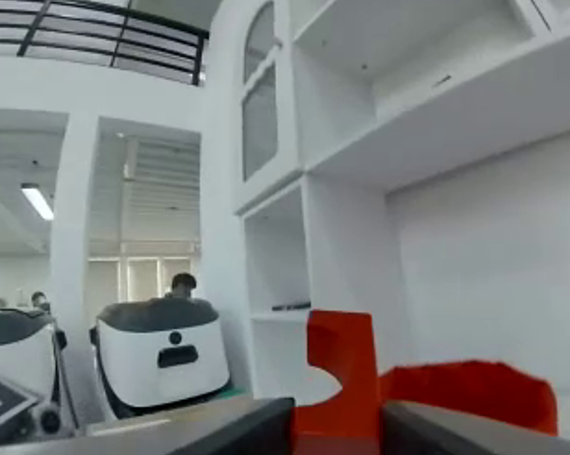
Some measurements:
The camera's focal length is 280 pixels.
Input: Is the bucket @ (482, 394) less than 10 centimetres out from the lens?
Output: nope
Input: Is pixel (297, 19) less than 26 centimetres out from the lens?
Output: nope
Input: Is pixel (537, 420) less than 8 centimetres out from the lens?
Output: nope
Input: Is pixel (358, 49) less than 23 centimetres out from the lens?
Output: nope
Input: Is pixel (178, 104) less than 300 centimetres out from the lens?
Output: yep
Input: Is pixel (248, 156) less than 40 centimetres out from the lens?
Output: nope
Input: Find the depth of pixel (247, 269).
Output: 64.8 centimetres
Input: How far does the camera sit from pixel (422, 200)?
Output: 50.8 centimetres
